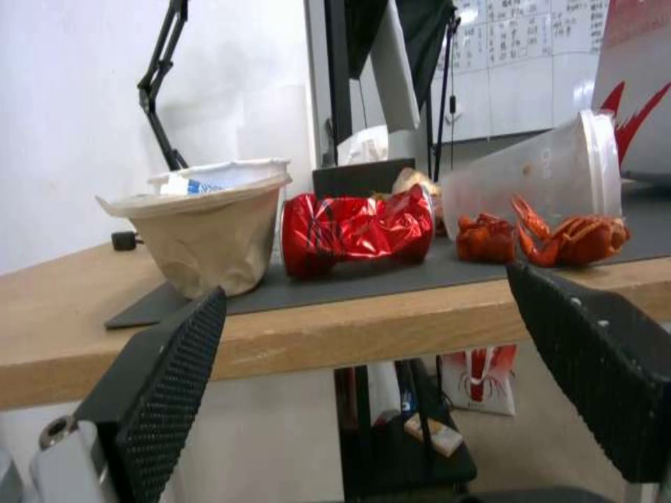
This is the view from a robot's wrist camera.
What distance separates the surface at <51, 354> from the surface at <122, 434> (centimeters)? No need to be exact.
roughly 22 cm

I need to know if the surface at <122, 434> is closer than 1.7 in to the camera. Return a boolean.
false

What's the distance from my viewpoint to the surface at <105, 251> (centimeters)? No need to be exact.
It's roughly 67 cm from the lens.

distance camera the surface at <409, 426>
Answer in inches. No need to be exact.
Somewhere near 50 in.

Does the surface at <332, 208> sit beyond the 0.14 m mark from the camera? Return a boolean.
true

